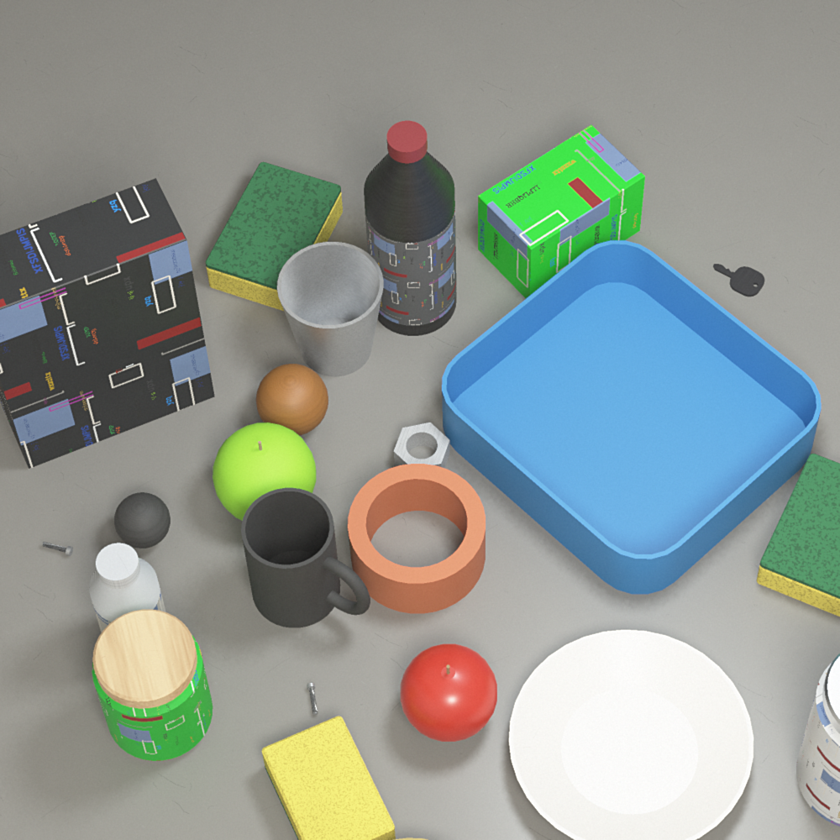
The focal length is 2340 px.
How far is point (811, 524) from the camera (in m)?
1.758
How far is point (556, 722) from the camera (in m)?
1.704
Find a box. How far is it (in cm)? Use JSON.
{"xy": [98, 323], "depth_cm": 172.6}
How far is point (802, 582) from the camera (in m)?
1.736
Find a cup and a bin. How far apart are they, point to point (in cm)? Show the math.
Cup: pixel (332, 299), depth ≈ 188.7 cm
Bin: pixel (629, 415), depth ≈ 184.8 cm
Difference in the image plane ≈ 25.4 cm
Depth difference = 188.7 - 184.8 = 3.9 cm
Total distance = √(difference in the image plane² + depth difference²) = √(25.4² + 3.9²) = 25.7 cm
